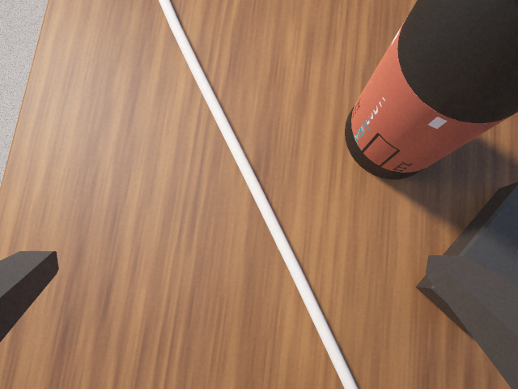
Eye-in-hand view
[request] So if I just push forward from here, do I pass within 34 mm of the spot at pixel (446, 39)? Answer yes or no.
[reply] No.
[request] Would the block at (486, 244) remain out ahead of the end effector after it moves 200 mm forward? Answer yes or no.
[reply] No.
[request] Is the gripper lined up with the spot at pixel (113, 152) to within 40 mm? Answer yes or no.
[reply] No.
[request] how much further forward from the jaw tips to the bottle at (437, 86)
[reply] ~38 mm.
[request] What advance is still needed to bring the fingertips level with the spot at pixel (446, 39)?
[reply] ~33 mm.
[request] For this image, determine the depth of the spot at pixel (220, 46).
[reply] ~222 mm.
